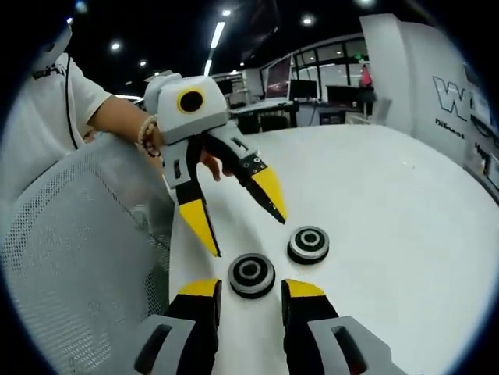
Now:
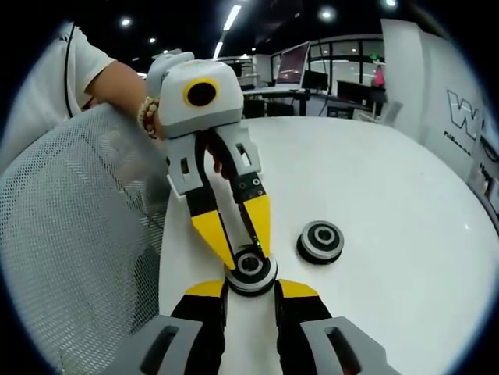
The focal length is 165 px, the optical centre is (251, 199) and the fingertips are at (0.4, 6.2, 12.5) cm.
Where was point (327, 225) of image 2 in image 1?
[313, 229]
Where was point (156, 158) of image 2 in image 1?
[157, 182]
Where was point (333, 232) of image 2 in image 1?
[318, 235]
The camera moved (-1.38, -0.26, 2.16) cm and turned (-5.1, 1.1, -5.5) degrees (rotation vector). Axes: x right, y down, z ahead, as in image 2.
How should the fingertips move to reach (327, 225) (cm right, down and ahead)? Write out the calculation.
Same point in image 1: (313, 229)
Lens distortion: too large to triangulate
Depth: about 14.6 cm
Right of the camera: about 7.3 cm
Down from the camera: about 2.5 cm
Offset = (right, down, depth) - fingertips = (7.3, 2.5, 14.6) - (0.4, 6.2, 12.5) = (6.9, -3.7, 2.1) cm
Between the fingers? no
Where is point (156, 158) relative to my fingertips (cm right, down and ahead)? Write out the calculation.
Same point in image 1: (157, 182)
Lens distortion: too large to triangulate
Depth: about 26.2 cm
Right of the camera: about -17.6 cm
Down from the camera: about -7.6 cm
Offset = (right, down, depth) - fingertips = (-17.6, -7.6, 26.2) - (0.4, 6.2, 12.5) = (-18.0, -13.8, 13.7) cm
Between the fingers? no
